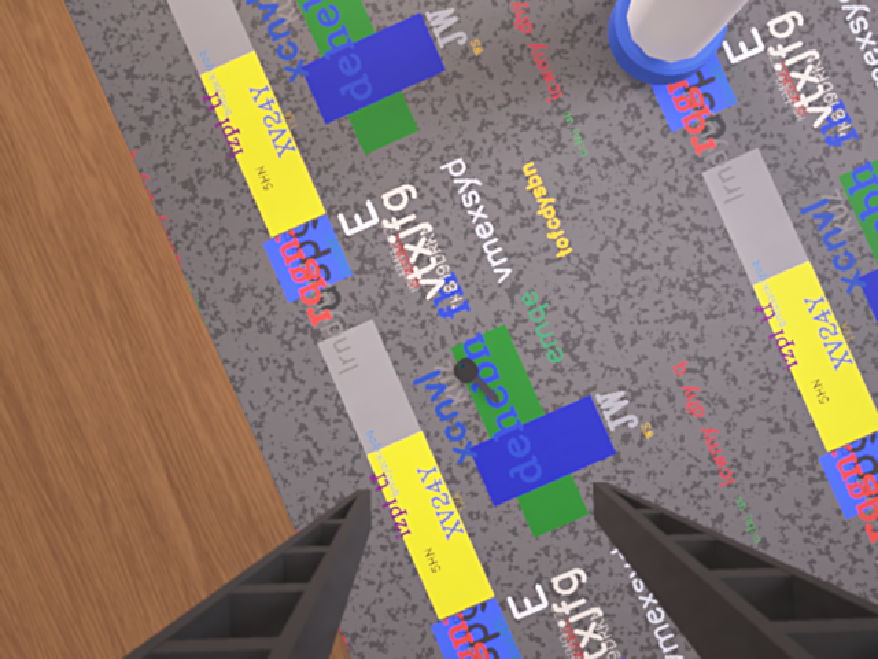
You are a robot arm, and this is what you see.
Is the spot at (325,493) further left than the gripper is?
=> yes
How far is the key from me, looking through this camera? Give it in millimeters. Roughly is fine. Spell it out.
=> four hundred fifteen millimetres
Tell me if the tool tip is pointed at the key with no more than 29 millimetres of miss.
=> yes
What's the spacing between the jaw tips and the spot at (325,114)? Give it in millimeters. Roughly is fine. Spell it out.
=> three hundred eighty-three millimetres
